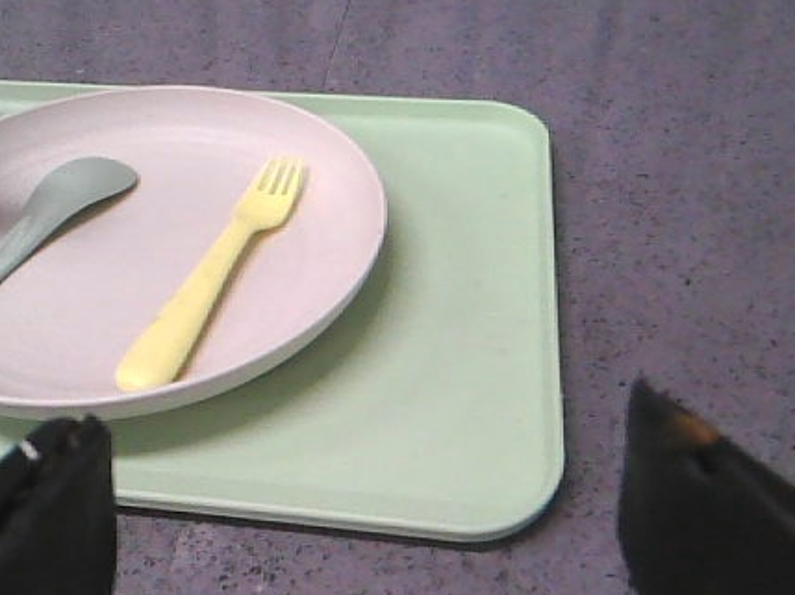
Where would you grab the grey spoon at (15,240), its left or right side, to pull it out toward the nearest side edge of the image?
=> Left
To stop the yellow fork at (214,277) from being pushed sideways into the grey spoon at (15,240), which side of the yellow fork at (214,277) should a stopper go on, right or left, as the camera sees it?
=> Left
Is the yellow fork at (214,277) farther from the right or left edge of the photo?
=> Right
